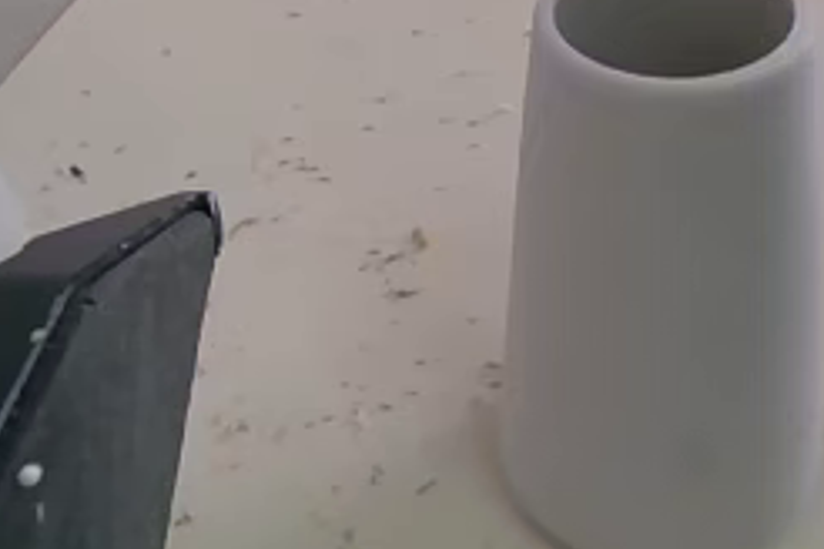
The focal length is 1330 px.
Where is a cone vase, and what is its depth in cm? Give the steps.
Pixel: (661, 256)
Edges: (514, 259), (815, 259)
Apparent size = 815 − 514 = 301 px
Real size ≈ 6.3 cm
Depth = focal length × real size ÷ apparent size = 1330 × 6.3 ÷ 301 = 27.8 cm
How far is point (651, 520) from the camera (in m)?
0.299
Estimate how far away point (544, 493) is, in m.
0.312
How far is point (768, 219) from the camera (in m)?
0.264
